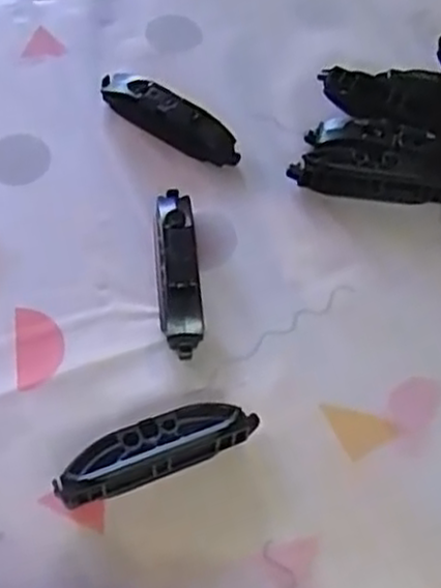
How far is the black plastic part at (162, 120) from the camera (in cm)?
39.0
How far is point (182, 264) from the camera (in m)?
0.34
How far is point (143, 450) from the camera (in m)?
0.29
